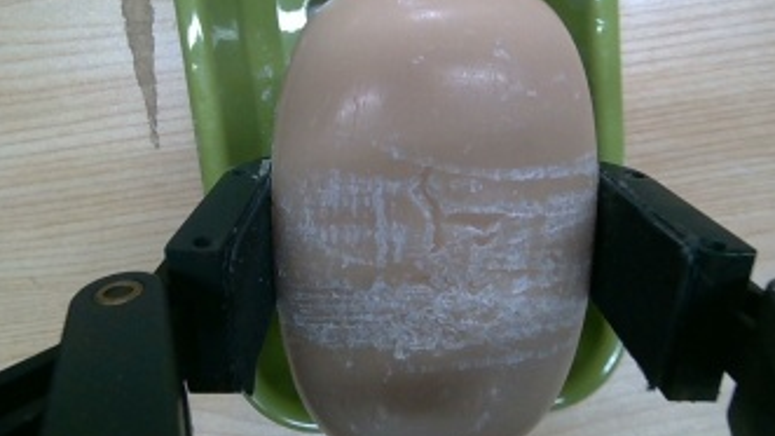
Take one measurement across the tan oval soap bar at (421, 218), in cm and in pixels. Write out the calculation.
Physical size ≈ 5.4 cm
Opposite edges: (275, 218), (593, 218)
Apparent size = 593 - 275 = 318 px
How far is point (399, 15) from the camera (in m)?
0.077
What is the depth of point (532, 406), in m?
0.086
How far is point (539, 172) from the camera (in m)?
0.080
